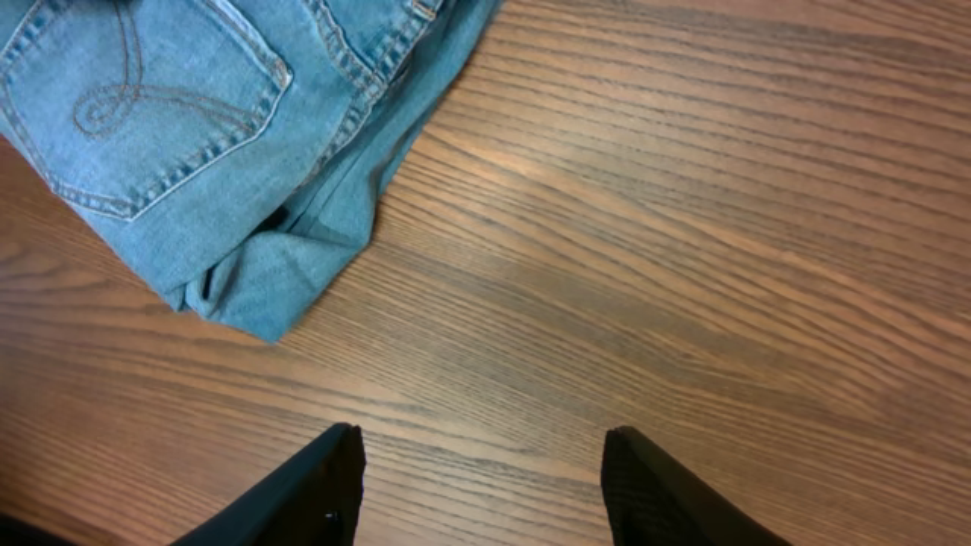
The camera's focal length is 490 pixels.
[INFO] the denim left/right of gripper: left
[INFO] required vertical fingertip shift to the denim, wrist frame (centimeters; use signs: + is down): -3.3
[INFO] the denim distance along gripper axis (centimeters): 22.7
